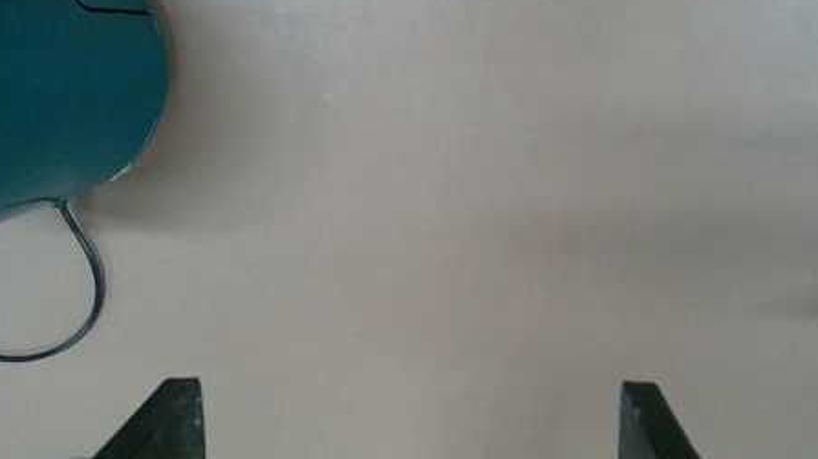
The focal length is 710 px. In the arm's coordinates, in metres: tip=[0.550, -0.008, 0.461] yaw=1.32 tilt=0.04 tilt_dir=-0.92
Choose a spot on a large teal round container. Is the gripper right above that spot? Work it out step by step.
Large teal round container: pixel (17, 74)
Where the gripper would land: (457, 168)
Gap right in the image ≈ -0.254 m
Gap up in the image ≈ 0.088 m
Image right, in the arm's axes = (cos(yaw), sin(yaw)) = (cos(1.32), sin(1.32)) = (0.248, 0.969)
Image up, in the arm's axes = (-sin(yaw), cos(yaw)) = (-0.969, 0.248)
Move = gap right · image right + gap up · image up = -0.254 · (0.248, 0.969) + 0.088 · (-0.969, 0.248) = (-0.148, -0.224) m
Goal = tip + move = (0.550, -0.008) + (-0.148, -0.224) = (0.402, -0.232) m
Length of the move = √((-0.148)² + (-0.224)²) = 0.268 m
Lined up (within 0.02 m)? 0.268 ≥ 0.02, so no
